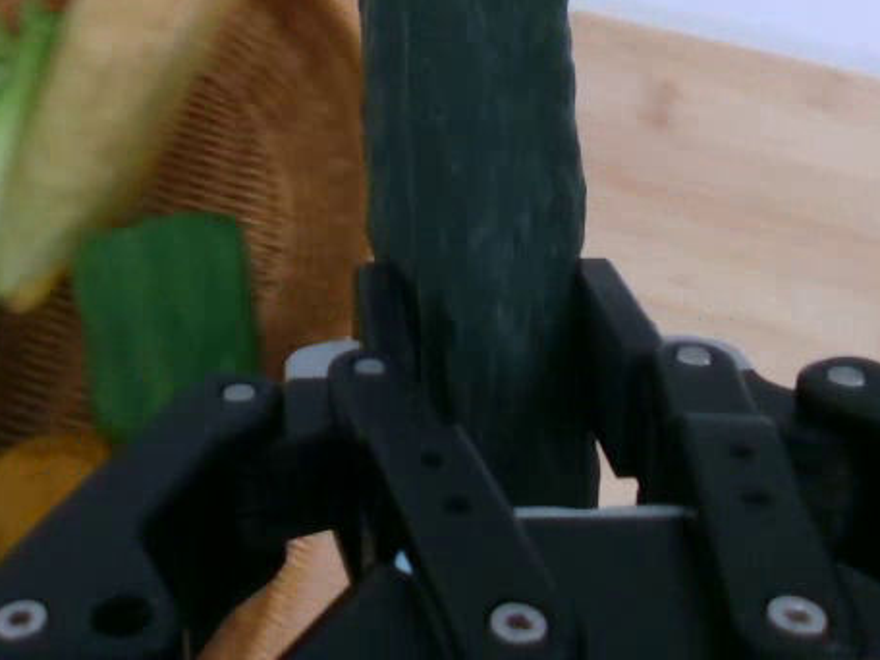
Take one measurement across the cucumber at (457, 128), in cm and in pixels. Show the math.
Physical size ≈ 3.4 cm
Endpoints: (366, 133), (576, 123)
Apparent size = √((576 - 366)² + (133 - 123)²) = 210 px
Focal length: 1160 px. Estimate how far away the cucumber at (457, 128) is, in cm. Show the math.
Distance from the camera = focal length × physical size / apparent size = 1160 × 3.4 / 210 = 18.8 cm
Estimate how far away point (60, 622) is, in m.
0.102
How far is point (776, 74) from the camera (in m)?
0.491
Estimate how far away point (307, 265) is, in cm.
46.7
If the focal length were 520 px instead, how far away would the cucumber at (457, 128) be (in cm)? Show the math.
Distance from the camera = focal length × physical size / apparent size = 520 × 3.4 / 210 = 8.4 cm
